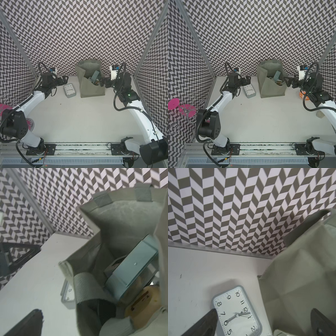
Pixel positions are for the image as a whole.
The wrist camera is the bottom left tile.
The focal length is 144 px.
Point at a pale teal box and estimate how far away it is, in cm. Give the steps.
Location: (133, 265)
Opposite edges: (124, 259), (140, 273)
Apparent size = √((140 − 124)² + (273 − 259)²) = 21 px
Actual size ≈ 4.0 cm
Distance from the camera = focal length × actual size / apparent size = 144 × 4.0 / 21 = 27.4 cm
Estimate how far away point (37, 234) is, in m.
0.872
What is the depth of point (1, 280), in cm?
69.2
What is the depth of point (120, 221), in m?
0.396
